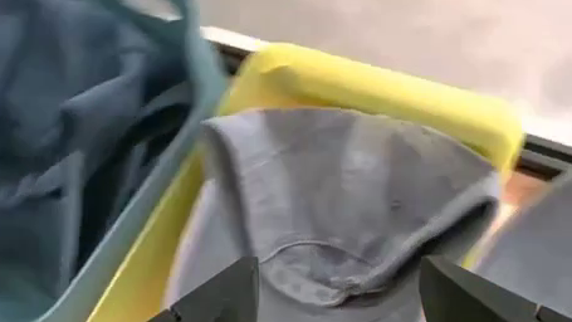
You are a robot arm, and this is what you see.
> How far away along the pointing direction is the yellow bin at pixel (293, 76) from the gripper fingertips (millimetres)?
225
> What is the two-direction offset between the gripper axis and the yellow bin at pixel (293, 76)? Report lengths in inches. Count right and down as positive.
-0.8, -1.4
